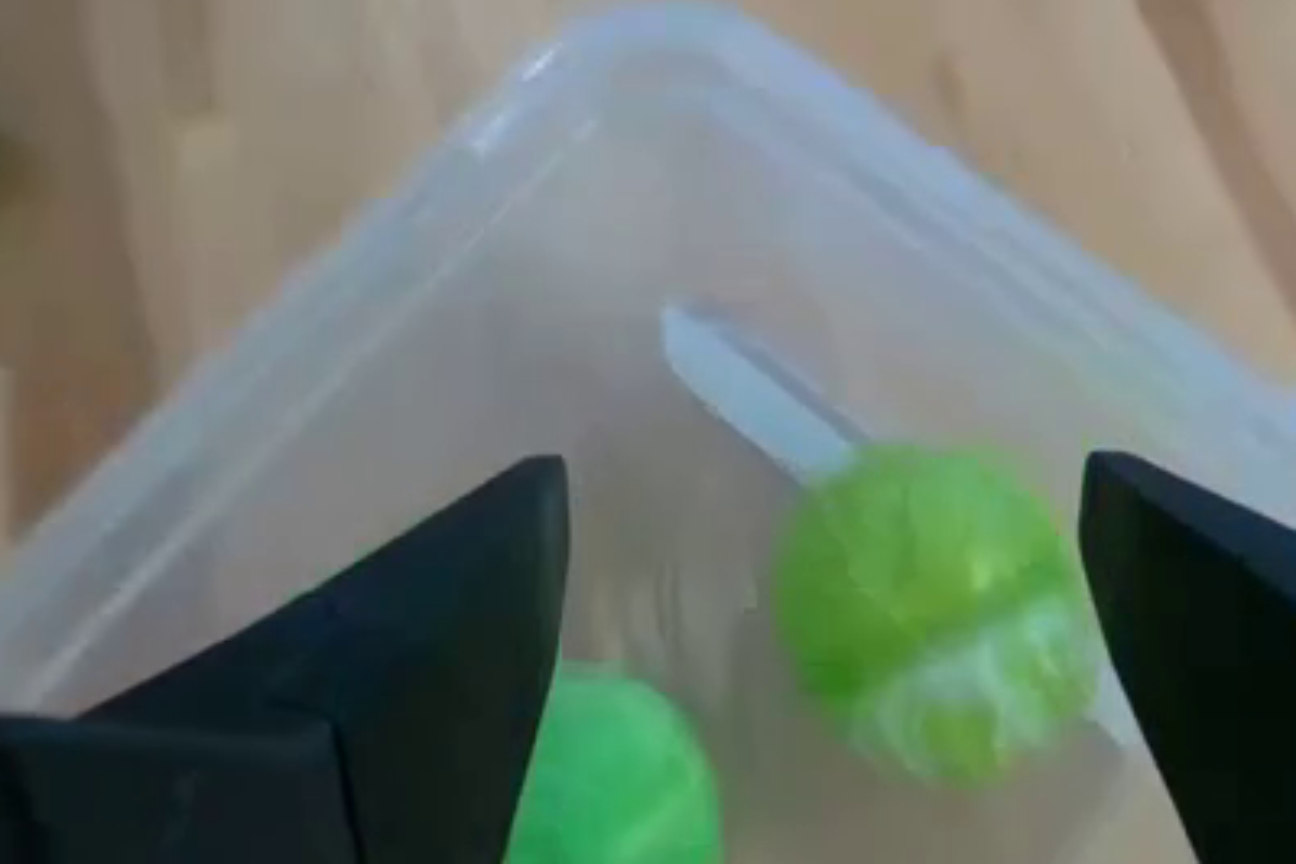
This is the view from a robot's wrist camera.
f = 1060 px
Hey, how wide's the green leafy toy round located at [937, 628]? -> About 4.8 centimetres across.
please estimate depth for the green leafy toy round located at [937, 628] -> The green leafy toy round located at [937, 628] sits about 15.6 centimetres away.
